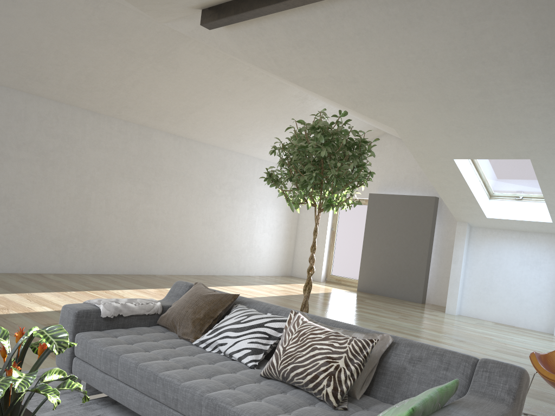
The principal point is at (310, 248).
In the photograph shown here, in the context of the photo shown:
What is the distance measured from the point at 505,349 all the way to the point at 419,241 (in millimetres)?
4209

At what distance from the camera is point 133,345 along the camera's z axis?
8.97 feet

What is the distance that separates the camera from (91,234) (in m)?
8.34

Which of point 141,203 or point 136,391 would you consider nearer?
point 136,391

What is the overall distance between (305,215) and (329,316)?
5.78 meters

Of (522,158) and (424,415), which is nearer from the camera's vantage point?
(424,415)

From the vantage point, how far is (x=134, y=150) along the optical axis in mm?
8790

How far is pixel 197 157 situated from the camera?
9888mm

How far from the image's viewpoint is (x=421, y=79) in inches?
221

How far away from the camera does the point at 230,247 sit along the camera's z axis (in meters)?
10.9

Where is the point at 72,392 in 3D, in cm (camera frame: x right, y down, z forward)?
(-148, 90, 298)

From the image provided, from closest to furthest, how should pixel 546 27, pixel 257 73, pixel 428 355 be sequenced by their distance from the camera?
pixel 428 355 < pixel 546 27 < pixel 257 73

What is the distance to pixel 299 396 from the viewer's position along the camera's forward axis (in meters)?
2.24

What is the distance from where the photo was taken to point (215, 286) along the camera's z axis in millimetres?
8742

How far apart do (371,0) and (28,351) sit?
14.5 ft

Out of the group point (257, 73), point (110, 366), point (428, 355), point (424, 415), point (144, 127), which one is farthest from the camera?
point (144, 127)

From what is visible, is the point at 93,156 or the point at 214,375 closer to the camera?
the point at 214,375

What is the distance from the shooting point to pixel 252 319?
2797 millimetres

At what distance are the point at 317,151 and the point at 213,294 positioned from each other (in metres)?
1.13

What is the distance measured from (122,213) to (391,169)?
19.1 feet

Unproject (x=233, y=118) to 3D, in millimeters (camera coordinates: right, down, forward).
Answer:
(-1469, -2475, 9185)

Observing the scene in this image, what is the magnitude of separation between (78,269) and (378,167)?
6665 mm

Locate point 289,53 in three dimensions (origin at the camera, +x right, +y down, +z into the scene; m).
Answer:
(-0.27, -2.43, 6.01)
